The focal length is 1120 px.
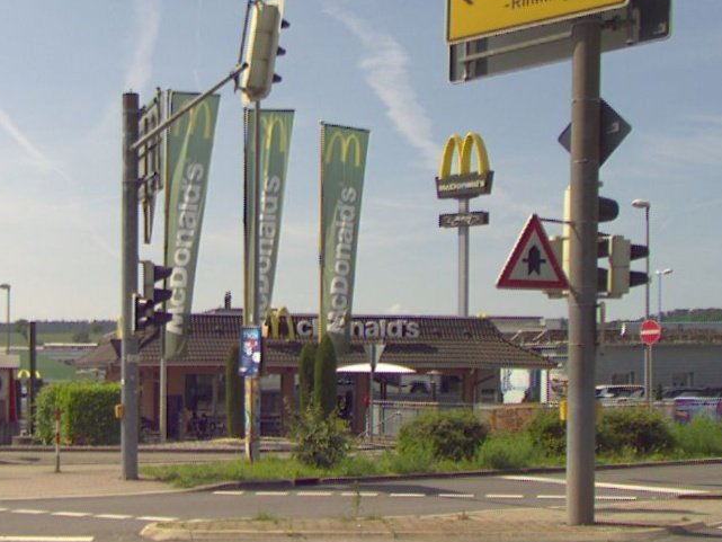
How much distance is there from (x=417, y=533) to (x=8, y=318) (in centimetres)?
4735

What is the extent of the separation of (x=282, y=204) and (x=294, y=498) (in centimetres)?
1668

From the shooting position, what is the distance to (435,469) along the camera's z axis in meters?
19.5

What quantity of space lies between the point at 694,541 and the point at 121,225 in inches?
395

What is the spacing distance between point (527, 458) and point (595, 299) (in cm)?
899

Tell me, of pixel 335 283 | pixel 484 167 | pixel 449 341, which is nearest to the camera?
pixel 335 283

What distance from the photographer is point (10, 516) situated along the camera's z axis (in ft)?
42.3

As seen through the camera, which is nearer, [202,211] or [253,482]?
[253,482]

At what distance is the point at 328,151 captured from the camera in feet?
113

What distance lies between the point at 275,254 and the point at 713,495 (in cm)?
1725

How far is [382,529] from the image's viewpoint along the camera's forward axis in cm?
1122

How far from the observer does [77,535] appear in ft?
36.5

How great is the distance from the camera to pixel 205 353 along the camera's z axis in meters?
39.6

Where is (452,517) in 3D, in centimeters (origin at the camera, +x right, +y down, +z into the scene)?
(95, 253, 1226)

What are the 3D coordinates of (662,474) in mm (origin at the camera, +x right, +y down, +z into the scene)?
(4757, 3217, 19423)

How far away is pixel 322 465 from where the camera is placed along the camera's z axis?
63.7ft

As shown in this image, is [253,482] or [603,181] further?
[253,482]

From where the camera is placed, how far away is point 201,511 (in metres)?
13.6

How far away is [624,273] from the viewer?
1235cm

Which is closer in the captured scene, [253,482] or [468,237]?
[253,482]

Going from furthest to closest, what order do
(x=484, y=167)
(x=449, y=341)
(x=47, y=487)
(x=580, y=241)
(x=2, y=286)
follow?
(x=484, y=167) > (x=2, y=286) > (x=449, y=341) > (x=47, y=487) > (x=580, y=241)

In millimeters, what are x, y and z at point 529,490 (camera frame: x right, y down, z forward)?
(2311, 2995, 16444)

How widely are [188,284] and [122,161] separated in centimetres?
1093
